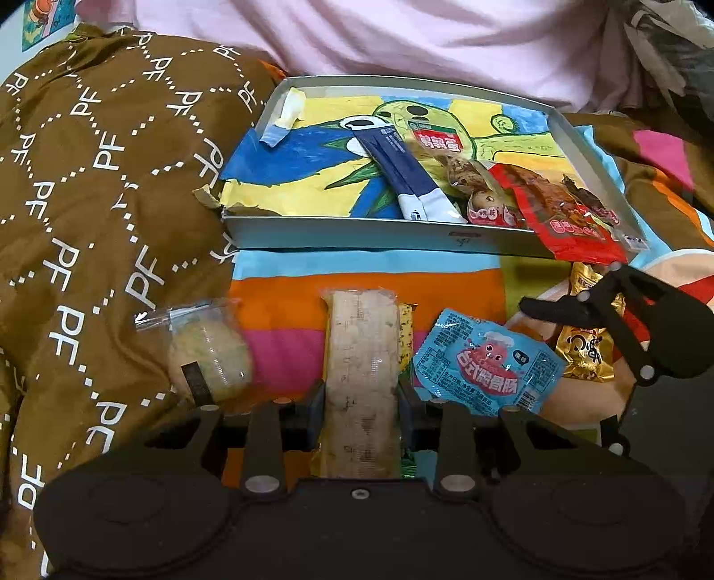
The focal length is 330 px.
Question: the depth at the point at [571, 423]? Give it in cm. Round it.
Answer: It's 18 cm away.

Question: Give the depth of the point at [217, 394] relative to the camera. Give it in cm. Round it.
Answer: 16 cm from the camera.

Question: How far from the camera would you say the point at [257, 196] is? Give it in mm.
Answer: The camera is 241 mm from the point at [257, 196].

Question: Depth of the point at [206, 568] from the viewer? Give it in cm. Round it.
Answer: I'd say 4 cm.

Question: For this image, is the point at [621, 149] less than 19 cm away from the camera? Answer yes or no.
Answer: No

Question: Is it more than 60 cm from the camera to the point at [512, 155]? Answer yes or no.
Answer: No

